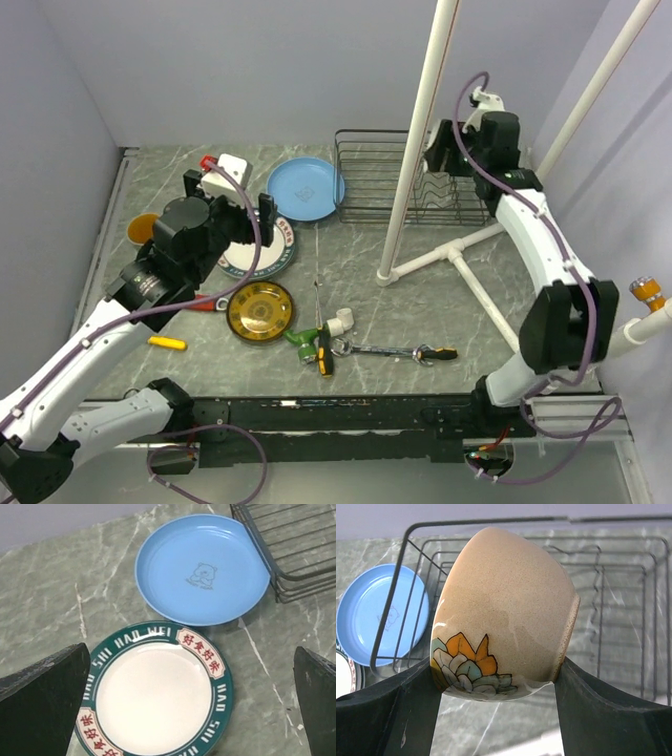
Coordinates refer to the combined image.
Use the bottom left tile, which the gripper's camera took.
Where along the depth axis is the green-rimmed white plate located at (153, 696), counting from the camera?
Looks like 465 millimeters.
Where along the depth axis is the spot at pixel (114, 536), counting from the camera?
Looks like 630 millimeters.
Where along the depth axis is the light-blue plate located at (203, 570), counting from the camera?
Looks like 538 millimeters.
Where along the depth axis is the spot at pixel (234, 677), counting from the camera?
Looks like 478 millimeters.
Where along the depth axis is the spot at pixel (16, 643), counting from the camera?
Looks like 555 millimeters.
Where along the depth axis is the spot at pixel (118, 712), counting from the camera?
Looks like 461 millimeters.
